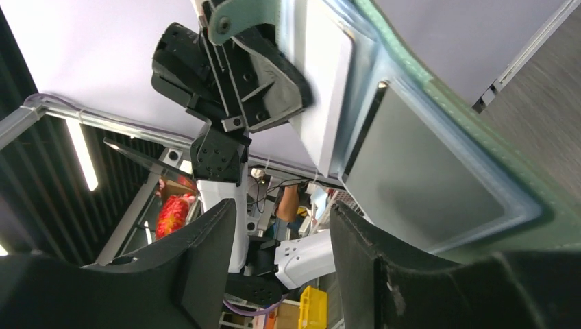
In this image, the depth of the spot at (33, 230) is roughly 251.5 cm.
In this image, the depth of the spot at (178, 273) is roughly 7.1 cm.
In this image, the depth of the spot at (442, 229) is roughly 11.4 cm.
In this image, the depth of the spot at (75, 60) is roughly 64.1 cm.
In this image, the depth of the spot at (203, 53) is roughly 27.9 cm.
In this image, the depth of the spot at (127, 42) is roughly 59.6 cm.
